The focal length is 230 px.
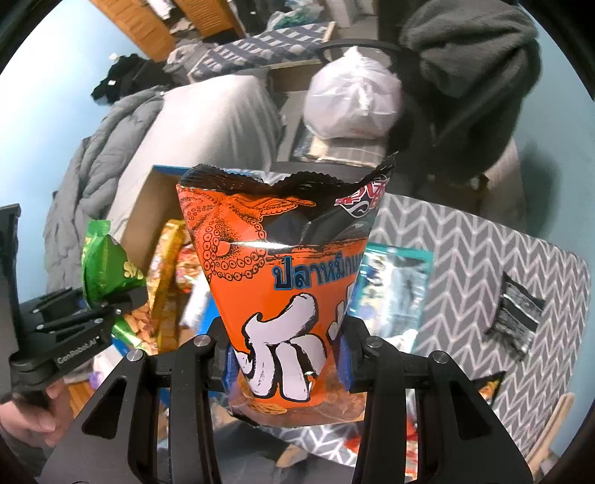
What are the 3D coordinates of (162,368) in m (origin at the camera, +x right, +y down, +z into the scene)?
(-0.046, 0.046, 0.065)

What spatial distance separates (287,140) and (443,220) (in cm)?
118.9

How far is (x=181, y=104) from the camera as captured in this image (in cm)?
104.6

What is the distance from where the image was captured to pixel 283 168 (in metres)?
0.447

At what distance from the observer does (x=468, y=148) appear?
0.973 feet

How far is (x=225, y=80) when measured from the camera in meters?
0.972

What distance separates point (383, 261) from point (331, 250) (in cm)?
21.9

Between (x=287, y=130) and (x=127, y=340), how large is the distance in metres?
1.390

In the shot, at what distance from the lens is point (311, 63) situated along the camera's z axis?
1095 millimetres

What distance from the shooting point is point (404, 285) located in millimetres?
240

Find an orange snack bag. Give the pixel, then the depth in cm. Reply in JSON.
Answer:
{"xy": [286, 268], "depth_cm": 6.3}

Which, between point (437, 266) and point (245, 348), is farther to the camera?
point (437, 266)

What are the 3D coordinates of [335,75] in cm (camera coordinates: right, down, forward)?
(11.9, -40.6, 44.9)

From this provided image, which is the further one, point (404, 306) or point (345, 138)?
point (345, 138)

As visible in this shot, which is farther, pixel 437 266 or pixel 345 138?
pixel 345 138

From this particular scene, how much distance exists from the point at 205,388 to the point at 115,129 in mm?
1585

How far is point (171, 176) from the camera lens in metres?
0.341

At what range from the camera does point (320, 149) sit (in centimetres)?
55.9
